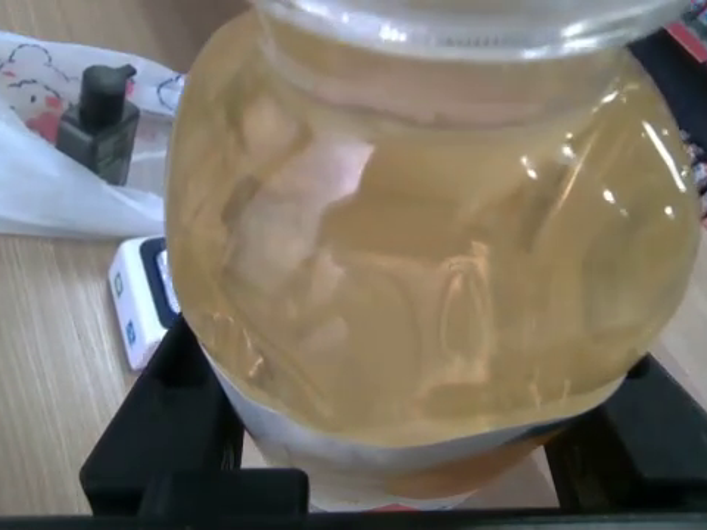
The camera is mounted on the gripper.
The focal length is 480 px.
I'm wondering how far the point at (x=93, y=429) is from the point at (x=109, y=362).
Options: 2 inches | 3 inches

2 inches

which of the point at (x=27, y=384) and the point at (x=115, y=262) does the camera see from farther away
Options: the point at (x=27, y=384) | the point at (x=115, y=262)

the point at (x=115, y=262)

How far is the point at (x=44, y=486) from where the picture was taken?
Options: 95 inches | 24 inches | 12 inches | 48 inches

12 inches

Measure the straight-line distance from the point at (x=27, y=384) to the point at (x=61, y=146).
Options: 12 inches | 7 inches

7 inches

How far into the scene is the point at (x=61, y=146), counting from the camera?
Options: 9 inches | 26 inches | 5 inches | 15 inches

15 inches

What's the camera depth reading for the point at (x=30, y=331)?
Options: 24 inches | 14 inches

14 inches

